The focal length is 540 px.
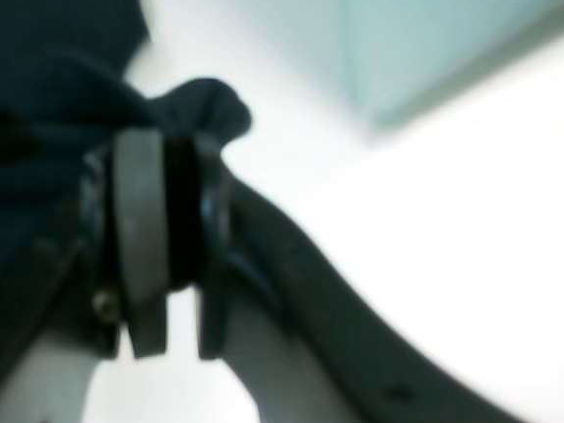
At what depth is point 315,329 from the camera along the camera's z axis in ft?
0.224

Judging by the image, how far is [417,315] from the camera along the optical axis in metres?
0.264

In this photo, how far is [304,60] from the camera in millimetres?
262

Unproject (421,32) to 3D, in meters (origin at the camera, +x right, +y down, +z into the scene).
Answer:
(0.056, -0.074, 0.237)

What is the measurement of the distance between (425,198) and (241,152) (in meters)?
0.095

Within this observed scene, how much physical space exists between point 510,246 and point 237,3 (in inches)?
7.06

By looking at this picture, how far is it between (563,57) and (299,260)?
31.3 centimetres

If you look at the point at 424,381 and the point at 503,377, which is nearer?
the point at 424,381

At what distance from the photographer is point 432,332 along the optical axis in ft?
0.872

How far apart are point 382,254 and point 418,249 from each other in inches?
0.80

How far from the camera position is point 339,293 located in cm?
7.6

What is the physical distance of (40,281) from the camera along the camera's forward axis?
72 millimetres

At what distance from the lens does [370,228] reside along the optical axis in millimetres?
261

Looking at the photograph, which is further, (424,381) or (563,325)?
(563,325)

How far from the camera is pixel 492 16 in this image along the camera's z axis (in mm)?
206

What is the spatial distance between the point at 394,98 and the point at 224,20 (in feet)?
0.276

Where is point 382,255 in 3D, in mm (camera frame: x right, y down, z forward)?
(44, 20, 261)

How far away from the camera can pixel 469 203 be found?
0.289m

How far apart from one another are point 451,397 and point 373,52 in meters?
0.226

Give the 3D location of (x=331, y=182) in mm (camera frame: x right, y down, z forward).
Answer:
(21, -13, 256)
